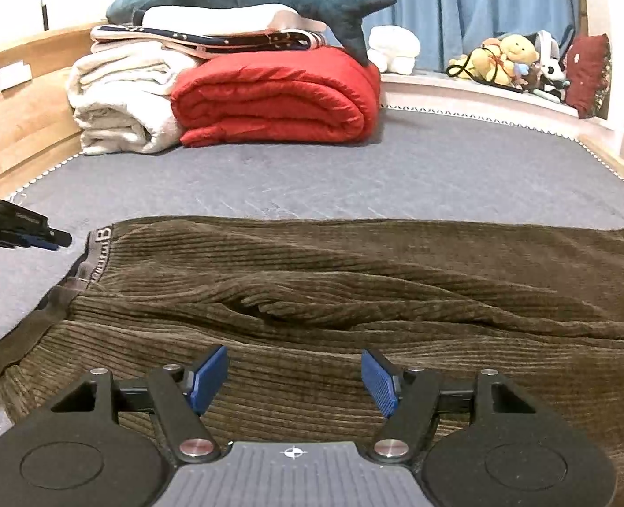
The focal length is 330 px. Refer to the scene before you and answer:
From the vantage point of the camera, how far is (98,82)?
918mm

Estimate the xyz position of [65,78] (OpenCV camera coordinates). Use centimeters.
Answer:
(-99.6, -75.3, 93.4)

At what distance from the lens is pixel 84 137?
1.019 m

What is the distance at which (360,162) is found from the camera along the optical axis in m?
0.712

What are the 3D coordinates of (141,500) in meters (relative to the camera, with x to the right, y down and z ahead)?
(-0.027, 0.039, 0.036)

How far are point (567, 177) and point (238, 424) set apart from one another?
901mm

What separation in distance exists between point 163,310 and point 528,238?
47.5 cm

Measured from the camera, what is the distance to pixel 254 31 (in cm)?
78.0

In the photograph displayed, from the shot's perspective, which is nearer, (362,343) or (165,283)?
(362,343)

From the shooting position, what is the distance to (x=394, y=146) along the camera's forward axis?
80.4 cm

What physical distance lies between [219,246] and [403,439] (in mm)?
358

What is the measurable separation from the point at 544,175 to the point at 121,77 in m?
1.310

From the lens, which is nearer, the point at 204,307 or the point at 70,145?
the point at 204,307

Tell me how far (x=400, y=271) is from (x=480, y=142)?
734 mm

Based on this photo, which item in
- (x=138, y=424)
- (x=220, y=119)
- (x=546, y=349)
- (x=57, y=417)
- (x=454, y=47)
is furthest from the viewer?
(x=454, y=47)

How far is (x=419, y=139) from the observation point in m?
0.852

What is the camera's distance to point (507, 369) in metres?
0.216

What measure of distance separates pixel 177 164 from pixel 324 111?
1.320 ft

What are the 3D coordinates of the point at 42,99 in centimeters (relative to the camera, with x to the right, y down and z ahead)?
(-104.0, -63.5, 86.0)

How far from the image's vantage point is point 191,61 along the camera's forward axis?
34.51 inches

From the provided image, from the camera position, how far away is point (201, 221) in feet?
1.457

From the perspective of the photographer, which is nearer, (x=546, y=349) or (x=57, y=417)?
(x=57, y=417)

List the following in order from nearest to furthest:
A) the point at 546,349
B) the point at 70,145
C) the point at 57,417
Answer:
the point at 57,417 → the point at 546,349 → the point at 70,145
